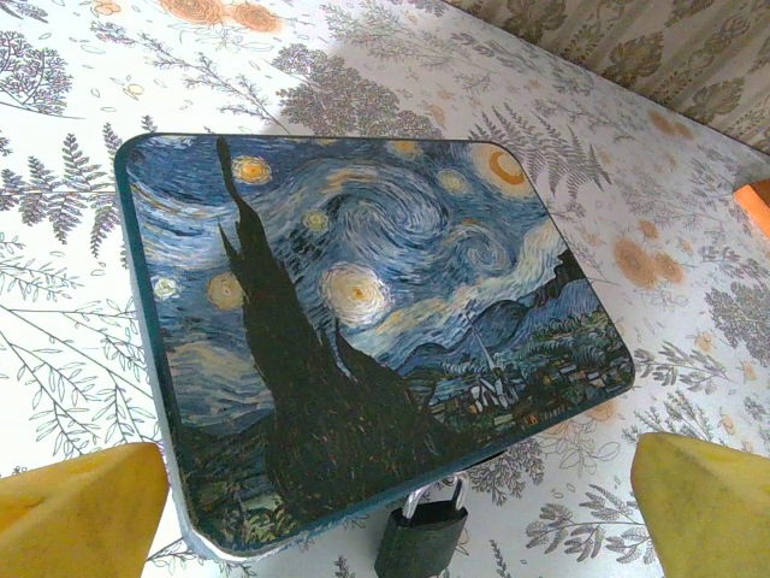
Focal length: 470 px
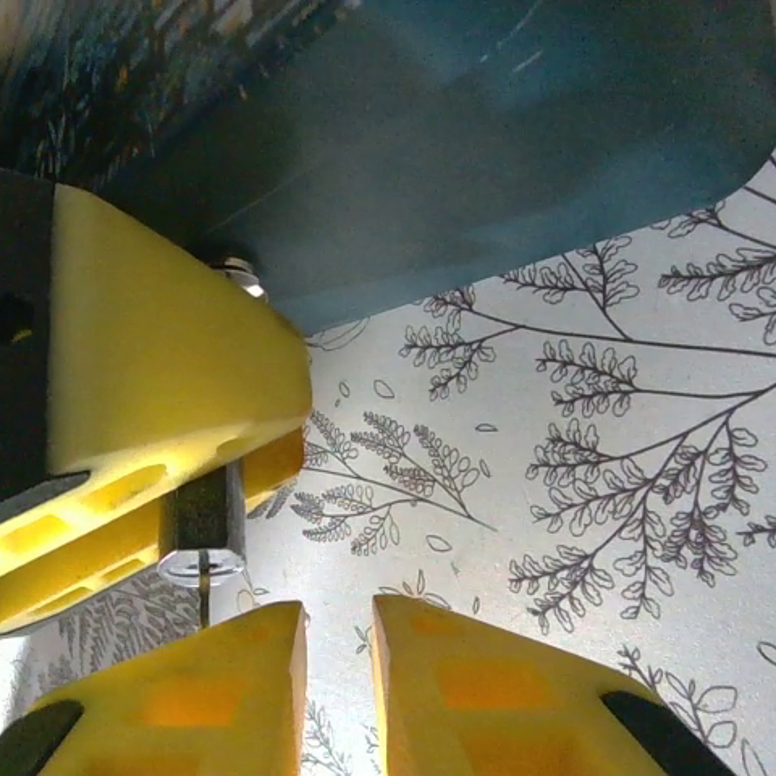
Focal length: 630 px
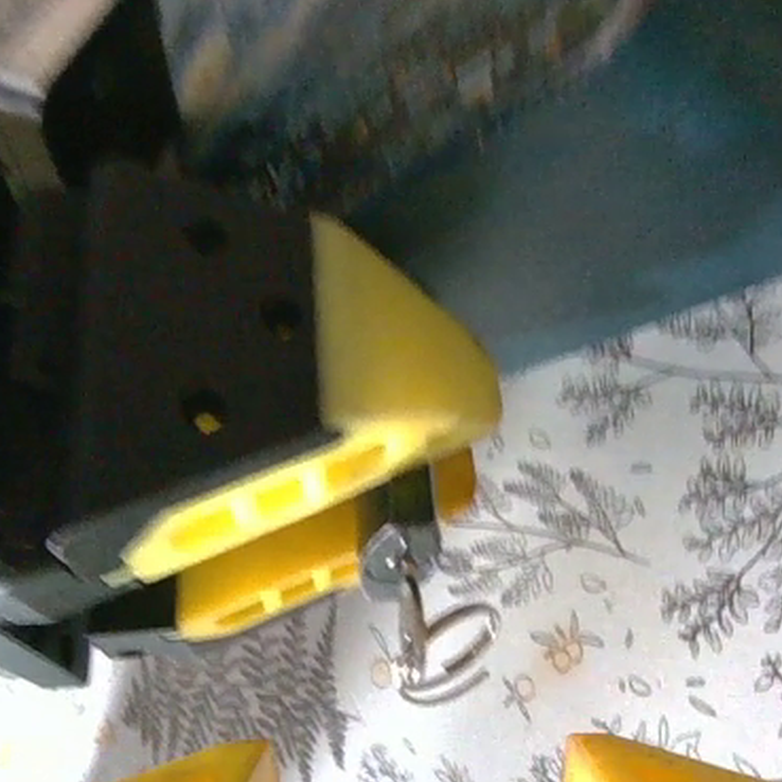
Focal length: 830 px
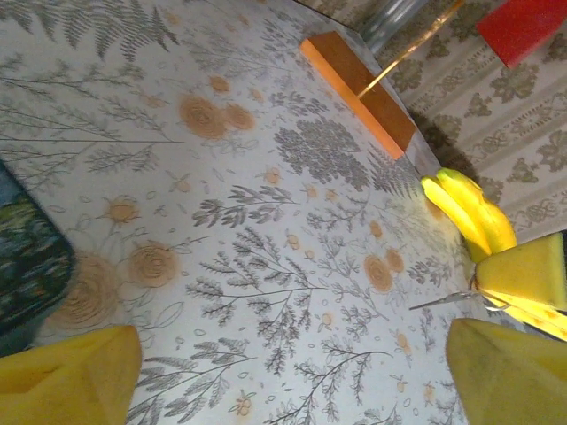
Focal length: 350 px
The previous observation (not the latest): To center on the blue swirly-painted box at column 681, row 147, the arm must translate right.
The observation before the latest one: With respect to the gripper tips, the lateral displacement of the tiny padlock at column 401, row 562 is 0.1 in to the left.
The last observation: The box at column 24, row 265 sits 3.3 in from the gripper's fingertips.
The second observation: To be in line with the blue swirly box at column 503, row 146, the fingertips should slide 0.8 in to the right.
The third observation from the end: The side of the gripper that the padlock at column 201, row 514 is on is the left.
